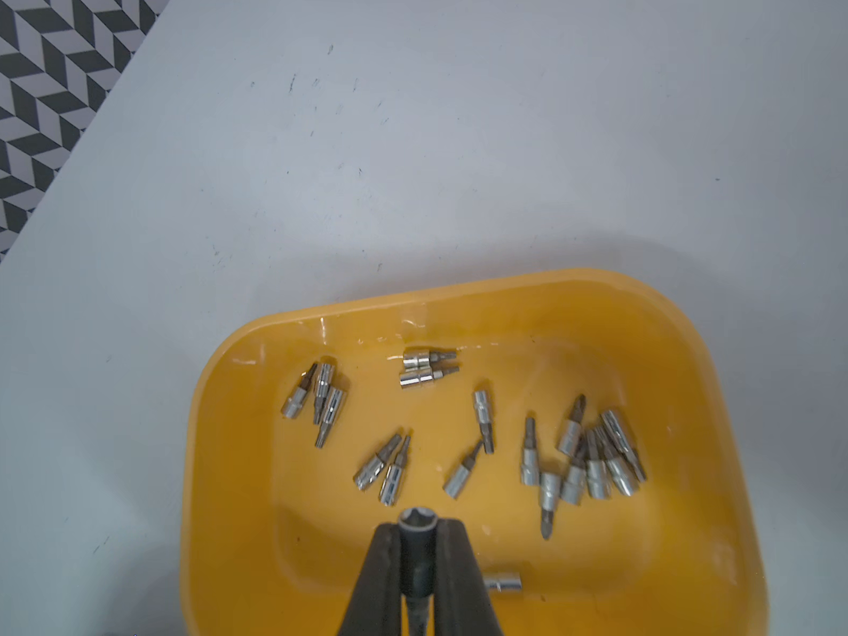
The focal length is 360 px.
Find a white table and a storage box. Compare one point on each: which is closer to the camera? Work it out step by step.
White table: pixel (357, 162), depth ≈ 28.0 cm
Storage box: pixel (678, 439), depth ≈ 16.3 cm
Comparison: 16.3 < 28.0
Closer: storage box
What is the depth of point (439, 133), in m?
0.27
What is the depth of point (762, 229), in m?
0.21
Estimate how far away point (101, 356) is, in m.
0.30
